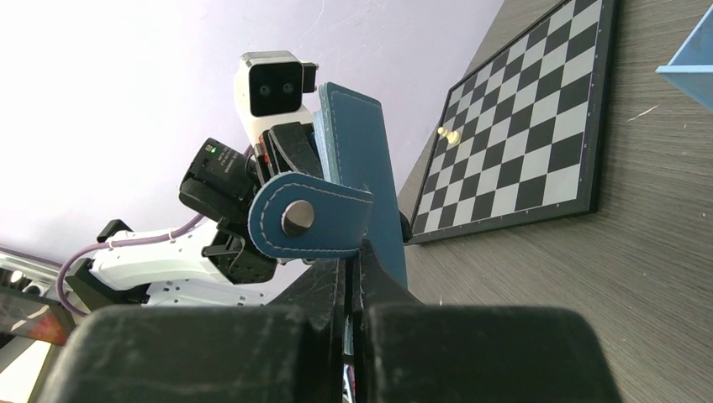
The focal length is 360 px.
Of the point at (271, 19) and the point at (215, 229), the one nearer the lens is the point at (215, 229).
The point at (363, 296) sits 0.083 metres from the camera.
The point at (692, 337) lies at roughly 0.219 metres from the camera.
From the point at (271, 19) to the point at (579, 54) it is 0.539 metres.
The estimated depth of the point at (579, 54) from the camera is 0.387 metres.
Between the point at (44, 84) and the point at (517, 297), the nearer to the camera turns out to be the point at (517, 297).
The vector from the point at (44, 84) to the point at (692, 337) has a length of 0.948 metres.
